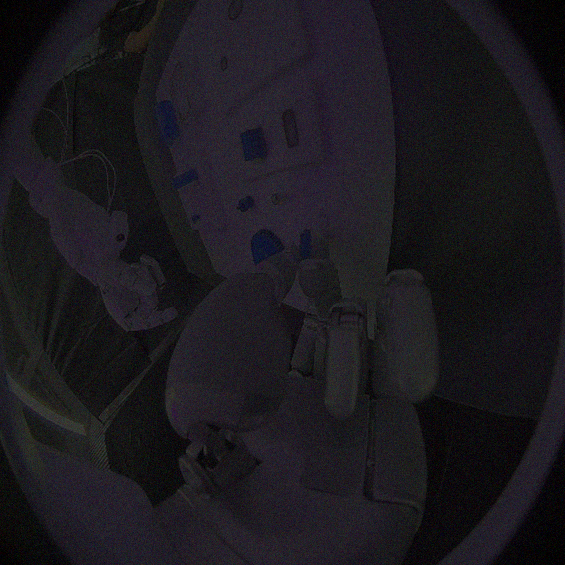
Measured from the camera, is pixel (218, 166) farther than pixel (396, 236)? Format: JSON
{"estimate": true}
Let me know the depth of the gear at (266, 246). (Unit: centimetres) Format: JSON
{"estimate_cm": 19.6}
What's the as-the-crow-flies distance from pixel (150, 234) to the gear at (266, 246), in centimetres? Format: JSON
{"estimate_cm": 112.7}
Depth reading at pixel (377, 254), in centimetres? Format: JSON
{"estimate_cm": 12.6}
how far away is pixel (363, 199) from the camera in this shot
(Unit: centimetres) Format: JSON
{"estimate_cm": 11.1}
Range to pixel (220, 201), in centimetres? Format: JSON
{"estimate_cm": 22.6}
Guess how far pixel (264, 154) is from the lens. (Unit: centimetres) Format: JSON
{"estimate_cm": 13.1}
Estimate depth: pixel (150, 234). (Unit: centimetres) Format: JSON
{"estimate_cm": 83.8}
